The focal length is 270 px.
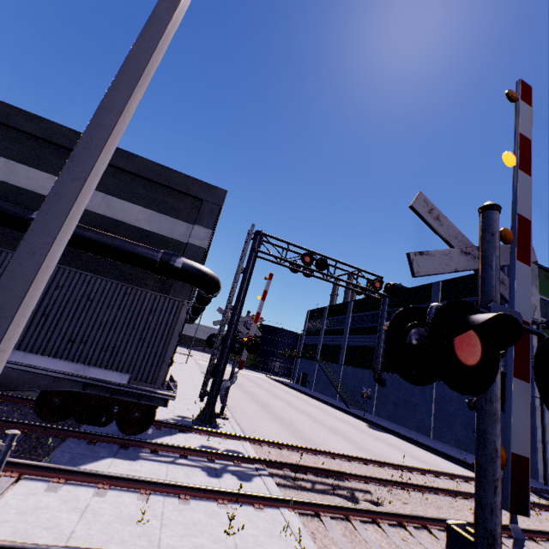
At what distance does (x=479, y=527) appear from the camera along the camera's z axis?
221 centimetres

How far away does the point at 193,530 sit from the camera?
470 centimetres

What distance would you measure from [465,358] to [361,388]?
37.2 meters

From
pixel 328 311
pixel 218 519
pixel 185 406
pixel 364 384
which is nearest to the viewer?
pixel 218 519

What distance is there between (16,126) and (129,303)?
36.6 feet

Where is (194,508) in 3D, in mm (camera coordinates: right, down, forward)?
(-1560, 4547, 5340)

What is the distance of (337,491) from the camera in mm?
8211

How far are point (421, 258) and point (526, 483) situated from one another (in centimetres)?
216

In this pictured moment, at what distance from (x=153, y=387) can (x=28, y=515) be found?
371cm

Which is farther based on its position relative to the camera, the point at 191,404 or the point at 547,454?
the point at 547,454

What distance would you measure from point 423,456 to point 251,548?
17.0 meters

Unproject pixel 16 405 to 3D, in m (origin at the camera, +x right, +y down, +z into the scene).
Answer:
(-7.73, 3.92, 8.23)

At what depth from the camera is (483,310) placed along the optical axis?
2549 mm

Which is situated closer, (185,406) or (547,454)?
(185,406)

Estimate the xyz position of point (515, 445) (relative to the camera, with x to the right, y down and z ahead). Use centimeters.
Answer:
(218, 154, 247)

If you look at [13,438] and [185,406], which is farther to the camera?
[185,406]

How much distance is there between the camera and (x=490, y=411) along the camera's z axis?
7.95ft

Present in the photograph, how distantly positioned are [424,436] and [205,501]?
2597 centimetres

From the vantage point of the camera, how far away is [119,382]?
7.43 m

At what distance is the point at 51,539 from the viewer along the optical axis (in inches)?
150

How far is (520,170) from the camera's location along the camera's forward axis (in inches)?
135

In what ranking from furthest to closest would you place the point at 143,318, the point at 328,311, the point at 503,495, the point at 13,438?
the point at 328,311 > the point at 143,318 > the point at 503,495 > the point at 13,438

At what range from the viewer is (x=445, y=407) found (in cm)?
2420
